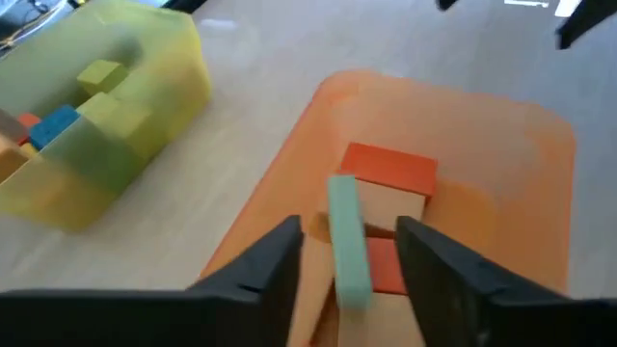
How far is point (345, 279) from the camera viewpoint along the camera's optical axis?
140 mm

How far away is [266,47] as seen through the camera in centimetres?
32.3

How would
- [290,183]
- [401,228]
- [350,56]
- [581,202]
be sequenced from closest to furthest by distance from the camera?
[401,228] < [290,183] < [581,202] < [350,56]

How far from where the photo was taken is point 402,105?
0.609 feet

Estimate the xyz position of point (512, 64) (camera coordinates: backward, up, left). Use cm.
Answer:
(-26.8, 9.8, -17.4)

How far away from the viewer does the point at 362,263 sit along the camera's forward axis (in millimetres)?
144

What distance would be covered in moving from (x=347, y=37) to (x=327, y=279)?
0.25 metres

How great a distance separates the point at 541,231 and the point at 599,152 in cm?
13.0

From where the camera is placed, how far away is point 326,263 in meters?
0.17

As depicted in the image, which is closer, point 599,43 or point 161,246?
point 161,246

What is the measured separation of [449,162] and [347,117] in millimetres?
72

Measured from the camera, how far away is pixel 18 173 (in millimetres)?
173

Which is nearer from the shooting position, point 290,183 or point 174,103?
point 290,183

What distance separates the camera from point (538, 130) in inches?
6.15

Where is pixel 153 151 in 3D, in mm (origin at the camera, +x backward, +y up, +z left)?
(-252, 20, 128)

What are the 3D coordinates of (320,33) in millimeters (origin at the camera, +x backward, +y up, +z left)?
(-326, 150, -9)

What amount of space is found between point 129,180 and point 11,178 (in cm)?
7.5

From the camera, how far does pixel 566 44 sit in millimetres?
132

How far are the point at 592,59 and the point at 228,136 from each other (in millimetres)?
312

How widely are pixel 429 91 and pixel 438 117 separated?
0.02 metres

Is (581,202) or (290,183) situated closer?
(290,183)

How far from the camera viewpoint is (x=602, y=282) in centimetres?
16.8

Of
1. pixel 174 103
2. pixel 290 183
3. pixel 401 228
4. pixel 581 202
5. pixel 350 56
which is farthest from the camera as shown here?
pixel 350 56
